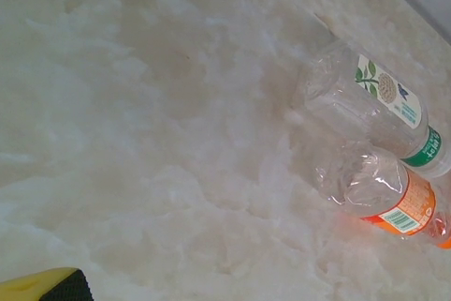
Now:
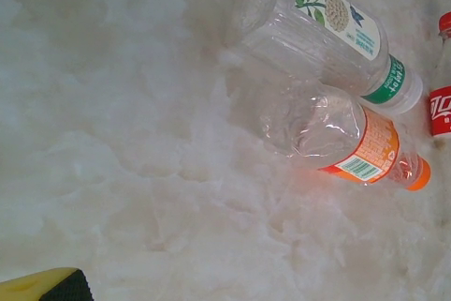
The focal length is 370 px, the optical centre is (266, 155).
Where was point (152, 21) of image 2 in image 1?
[237, 83]
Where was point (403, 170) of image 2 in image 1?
[438, 226]
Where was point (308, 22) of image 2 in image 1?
[364, 94]
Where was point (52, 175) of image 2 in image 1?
[153, 198]
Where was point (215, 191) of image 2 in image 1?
[274, 228]
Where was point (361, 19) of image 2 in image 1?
[406, 94]
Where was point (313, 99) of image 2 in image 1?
[365, 157]
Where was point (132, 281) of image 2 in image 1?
[202, 297]
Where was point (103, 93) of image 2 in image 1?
[196, 137]
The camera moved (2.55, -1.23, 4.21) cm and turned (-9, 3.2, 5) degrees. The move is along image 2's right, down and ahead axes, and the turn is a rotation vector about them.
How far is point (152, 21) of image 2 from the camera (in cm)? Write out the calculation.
Same point in image 1: (237, 83)
Lens distortion: small
Corrected for the turn = (237, 83) rotated by (9, -3.2, -5) degrees = (205, 24)
Disparity in x = 205 − 152 = 53 px
Pixels from centre = 205 − 266 = -61 px
Depth = (focal length × move right − pixels from centre × move ahead) / disparity = (370 × 2.55 − (-61) × 4.21) / 53 = (943.5 − (-256.81)) / 53 = 1200.31 / 53 = 22.6 cm
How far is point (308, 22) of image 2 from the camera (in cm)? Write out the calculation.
Same point in image 1: (364, 94)
Lens distortion: small
Corrected for the turn = (364, 94) rotated by (9, -3.2, -5) degrees = (337, 26)
Disparity in x = 337 − 308 = 29 px
Pixels from centre = 337 − 266 = 71 px
Depth = (focal length × move right − pixels from centre × move ahead) / disparity = (370 × 2.55 − 71 × 4.21) / 29 = (943.5 − 298.91) / 29 = 644.59 / 29 = 22.2 cm
